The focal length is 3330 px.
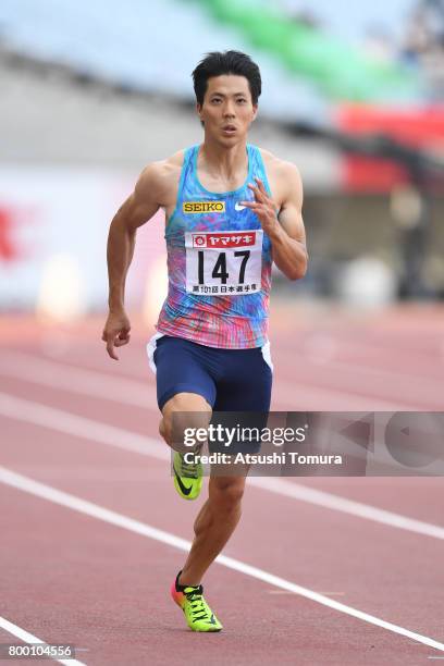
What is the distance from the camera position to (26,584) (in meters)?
15.1

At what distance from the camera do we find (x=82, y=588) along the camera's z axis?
15.1 meters

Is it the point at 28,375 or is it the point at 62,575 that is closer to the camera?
the point at 62,575

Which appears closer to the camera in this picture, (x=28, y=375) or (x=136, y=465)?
(x=136, y=465)

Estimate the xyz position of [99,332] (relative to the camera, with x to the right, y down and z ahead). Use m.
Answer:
(-1.93, -0.01, 52.59)

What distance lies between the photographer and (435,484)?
23859mm

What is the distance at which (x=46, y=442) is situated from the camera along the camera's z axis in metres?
28.3

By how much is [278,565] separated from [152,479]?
23.7 ft

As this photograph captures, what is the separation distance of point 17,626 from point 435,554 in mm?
5155

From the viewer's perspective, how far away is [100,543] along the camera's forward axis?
1805cm

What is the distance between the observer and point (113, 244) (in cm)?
1298

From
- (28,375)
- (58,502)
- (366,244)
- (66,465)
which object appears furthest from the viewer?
(366,244)

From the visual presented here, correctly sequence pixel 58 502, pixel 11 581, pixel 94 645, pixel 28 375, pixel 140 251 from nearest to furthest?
pixel 94 645 → pixel 11 581 → pixel 58 502 → pixel 28 375 → pixel 140 251

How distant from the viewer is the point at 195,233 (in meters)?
12.4

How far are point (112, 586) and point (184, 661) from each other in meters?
3.54

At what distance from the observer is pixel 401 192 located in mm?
76500

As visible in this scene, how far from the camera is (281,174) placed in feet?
41.5

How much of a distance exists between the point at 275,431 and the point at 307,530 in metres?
6.68

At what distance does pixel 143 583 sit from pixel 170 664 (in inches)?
153

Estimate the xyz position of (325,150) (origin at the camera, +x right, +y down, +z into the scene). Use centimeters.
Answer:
(229, -402, 7356)

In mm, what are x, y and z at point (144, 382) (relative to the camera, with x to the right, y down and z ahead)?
(-919, 585, 39406)

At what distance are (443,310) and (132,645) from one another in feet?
180

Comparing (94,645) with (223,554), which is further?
(223,554)
